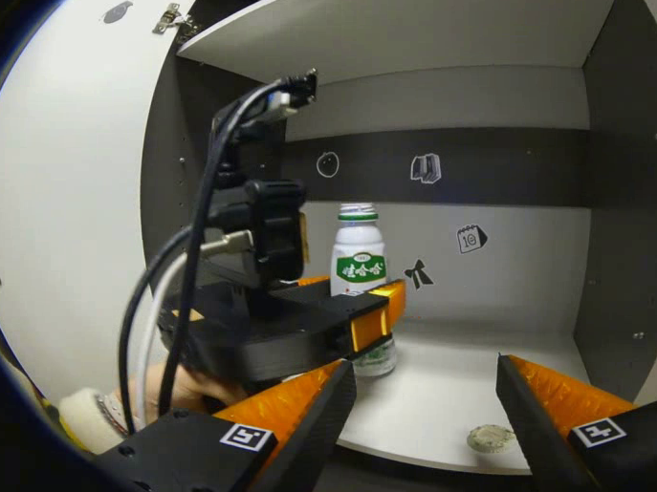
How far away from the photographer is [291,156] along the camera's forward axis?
0.50 m

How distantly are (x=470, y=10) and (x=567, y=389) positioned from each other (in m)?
0.35

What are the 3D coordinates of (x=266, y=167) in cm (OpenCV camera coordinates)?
(-10.9, -14.3, 49.0)

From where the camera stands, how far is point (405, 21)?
23.4cm

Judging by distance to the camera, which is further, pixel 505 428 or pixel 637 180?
pixel 505 428

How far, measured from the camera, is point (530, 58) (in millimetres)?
253

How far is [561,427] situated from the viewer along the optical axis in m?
0.06

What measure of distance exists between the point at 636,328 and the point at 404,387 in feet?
0.77

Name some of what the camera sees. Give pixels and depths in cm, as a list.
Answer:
- small round coaster (490, 437): 18.7 cm

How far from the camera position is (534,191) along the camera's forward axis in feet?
1.00

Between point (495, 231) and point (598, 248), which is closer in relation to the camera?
point (598, 248)

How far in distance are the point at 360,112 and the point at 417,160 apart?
0.424 ft

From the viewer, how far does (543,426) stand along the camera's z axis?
2.58 inches

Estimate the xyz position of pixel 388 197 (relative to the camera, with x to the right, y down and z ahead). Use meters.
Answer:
(0.083, -0.077, 0.414)

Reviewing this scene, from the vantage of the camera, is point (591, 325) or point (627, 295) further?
point (591, 325)

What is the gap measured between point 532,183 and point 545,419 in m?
0.34

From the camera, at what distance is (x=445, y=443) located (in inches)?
7.61

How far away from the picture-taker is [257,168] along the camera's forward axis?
18.71 inches
